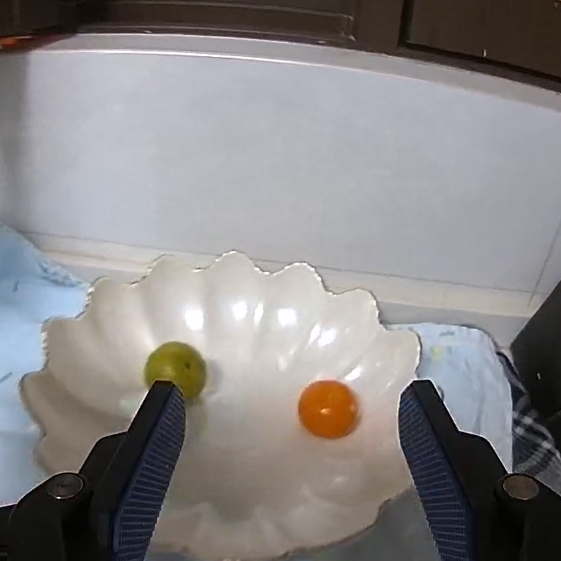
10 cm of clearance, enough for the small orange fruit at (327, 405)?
yes
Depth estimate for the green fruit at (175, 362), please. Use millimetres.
about 345 mm
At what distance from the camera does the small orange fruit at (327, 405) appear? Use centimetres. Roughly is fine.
about 34 cm
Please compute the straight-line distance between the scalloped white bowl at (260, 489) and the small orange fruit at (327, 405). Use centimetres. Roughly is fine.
about 8 cm
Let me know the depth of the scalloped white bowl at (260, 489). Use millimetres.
about 308 mm
